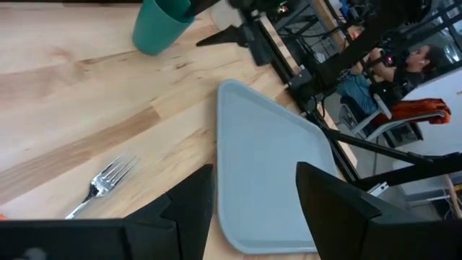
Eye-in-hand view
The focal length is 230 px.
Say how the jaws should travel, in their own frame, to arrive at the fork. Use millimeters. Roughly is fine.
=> left by 174mm, then down by 104mm, then forward by 160mm
